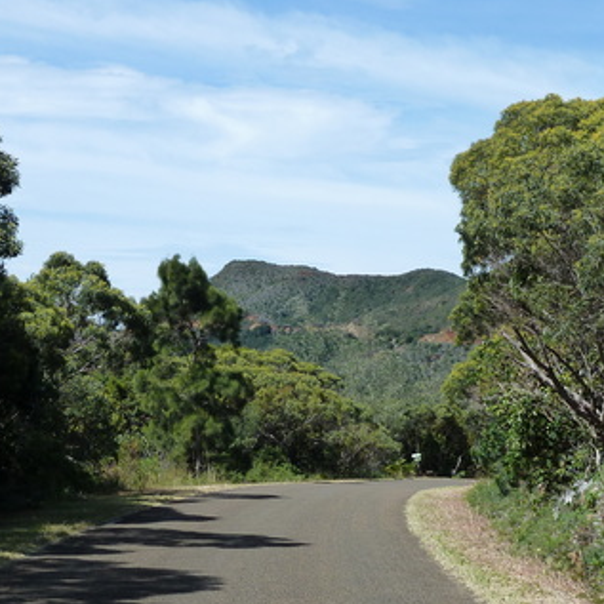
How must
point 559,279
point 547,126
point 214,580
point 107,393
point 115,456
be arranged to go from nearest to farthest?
1. point 214,580
2. point 559,279
3. point 547,126
4. point 115,456
5. point 107,393

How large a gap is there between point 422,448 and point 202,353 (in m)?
23.3

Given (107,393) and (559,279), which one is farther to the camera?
(107,393)

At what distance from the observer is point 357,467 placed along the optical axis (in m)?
54.7

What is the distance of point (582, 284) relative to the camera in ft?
51.6

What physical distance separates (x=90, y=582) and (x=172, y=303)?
34211 mm

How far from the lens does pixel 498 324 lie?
19.0 metres

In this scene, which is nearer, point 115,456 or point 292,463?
point 115,456

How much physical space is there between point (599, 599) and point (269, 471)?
3527 cm

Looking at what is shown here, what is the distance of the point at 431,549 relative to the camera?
17.8 meters

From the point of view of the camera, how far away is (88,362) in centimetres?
3546

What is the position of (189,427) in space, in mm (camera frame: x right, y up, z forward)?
(-4670, -5225, 44975)

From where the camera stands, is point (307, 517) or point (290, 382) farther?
point (290, 382)

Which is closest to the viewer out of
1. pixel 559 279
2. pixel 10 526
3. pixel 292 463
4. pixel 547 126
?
pixel 559 279

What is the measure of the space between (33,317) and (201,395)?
19.5m

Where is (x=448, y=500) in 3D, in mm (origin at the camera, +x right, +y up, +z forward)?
(3978, -5396, 29879)

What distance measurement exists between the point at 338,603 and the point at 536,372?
7.52 metres

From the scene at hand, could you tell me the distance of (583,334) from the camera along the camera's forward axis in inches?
642

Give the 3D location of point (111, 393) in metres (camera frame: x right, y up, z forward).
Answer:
(-7.39, -3.55, 41.85)

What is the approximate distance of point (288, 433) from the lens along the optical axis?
50.6 metres

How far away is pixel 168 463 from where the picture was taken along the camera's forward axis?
1716 inches

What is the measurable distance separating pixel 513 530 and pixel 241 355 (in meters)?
39.2

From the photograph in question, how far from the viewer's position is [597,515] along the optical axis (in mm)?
15084
